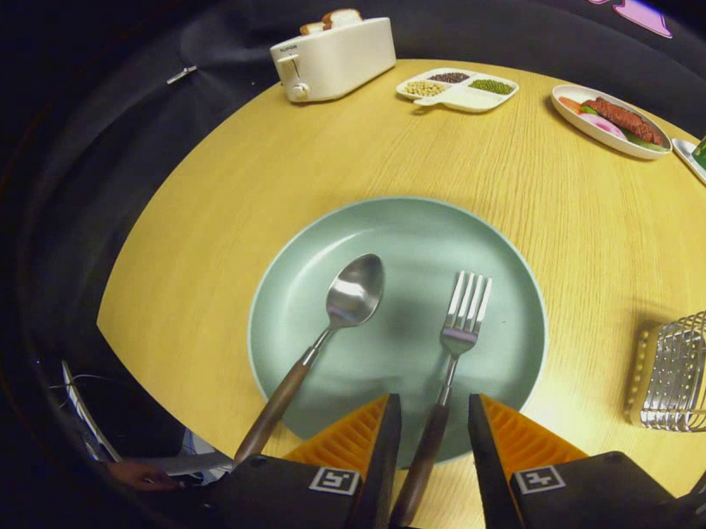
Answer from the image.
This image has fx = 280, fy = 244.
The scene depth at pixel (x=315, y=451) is 89 mm.
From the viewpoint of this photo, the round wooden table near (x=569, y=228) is 187 mm away.
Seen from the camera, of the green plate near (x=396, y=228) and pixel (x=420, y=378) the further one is the green plate near (x=396, y=228).
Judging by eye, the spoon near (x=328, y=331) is 194 mm from the camera.
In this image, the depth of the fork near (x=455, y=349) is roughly 162 mm.
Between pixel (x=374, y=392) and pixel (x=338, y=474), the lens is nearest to pixel (x=338, y=474).
